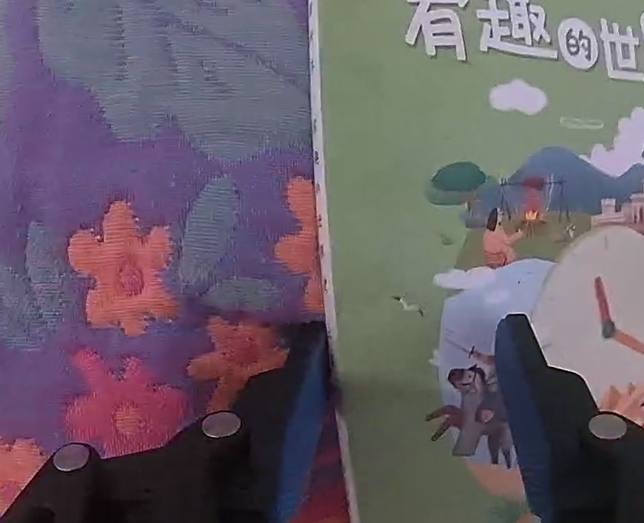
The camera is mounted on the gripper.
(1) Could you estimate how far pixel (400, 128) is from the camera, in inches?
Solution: ~4.5 in
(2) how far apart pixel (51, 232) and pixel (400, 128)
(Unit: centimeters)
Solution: ~8.2 cm
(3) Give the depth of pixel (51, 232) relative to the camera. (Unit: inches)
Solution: ~3.8 in
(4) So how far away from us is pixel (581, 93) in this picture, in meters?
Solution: ~0.127 m
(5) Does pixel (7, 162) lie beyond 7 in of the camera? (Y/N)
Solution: N
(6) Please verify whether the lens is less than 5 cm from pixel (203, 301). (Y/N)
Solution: N
